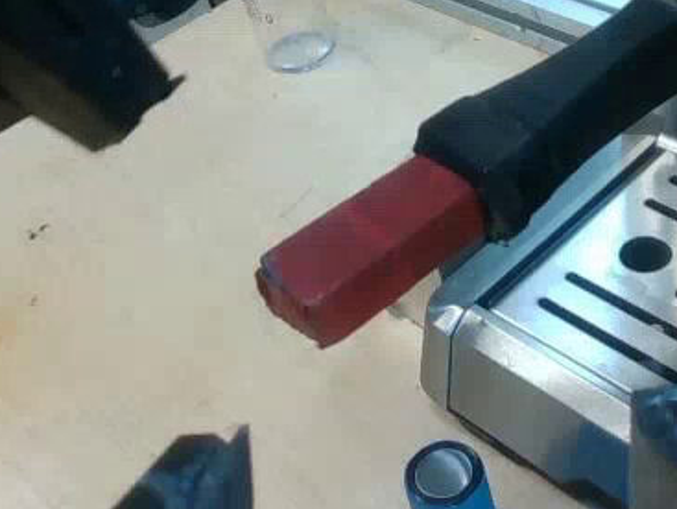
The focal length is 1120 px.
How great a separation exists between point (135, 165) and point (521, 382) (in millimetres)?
306

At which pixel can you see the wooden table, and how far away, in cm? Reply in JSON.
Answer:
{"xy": [89, 273], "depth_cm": 56.1}

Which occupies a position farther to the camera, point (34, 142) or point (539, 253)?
point (34, 142)

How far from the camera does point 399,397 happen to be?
0.46m

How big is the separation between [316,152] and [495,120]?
0.34 m

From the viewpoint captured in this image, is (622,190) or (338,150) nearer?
(622,190)

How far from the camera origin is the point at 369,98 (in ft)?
2.02

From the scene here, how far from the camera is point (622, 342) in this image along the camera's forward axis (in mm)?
379

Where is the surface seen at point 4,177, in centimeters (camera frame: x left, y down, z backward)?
(18.3, -4.2, -63.8)

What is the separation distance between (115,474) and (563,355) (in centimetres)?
19.3

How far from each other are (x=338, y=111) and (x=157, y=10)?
69.0 cm

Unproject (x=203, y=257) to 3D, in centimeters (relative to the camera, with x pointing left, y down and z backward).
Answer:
(6.5, 0.1, -55.1)

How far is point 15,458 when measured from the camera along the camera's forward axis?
0.48 metres

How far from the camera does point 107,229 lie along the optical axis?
22.98 inches

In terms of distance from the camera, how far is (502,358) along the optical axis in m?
0.39

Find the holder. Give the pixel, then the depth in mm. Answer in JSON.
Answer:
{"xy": [583, 98], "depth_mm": 257}

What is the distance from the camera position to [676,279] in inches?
15.47

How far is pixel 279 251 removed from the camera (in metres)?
0.24

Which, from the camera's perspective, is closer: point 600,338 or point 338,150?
point 600,338
